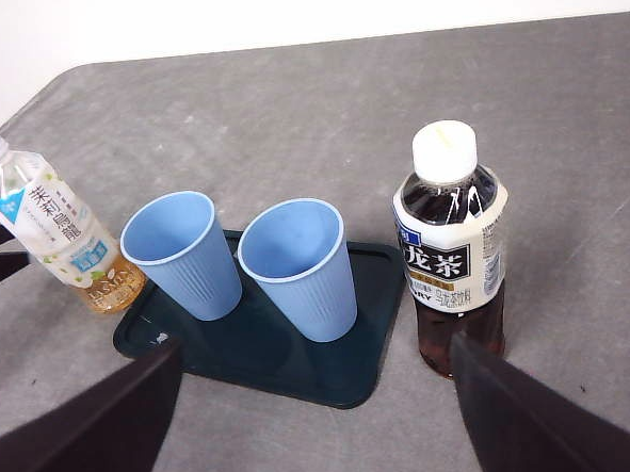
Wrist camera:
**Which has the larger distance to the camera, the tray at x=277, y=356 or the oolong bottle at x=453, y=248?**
That would be the tray.

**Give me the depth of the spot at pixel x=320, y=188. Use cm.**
Depth: 54.7 centimeters.

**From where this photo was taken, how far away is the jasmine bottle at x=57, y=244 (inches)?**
Its depth is about 16.7 inches.

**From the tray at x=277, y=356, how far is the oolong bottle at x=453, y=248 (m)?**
Just about 0.214 meters.

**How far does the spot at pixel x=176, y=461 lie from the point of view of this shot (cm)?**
37.7 centimeters.

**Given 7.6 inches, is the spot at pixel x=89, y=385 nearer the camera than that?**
No

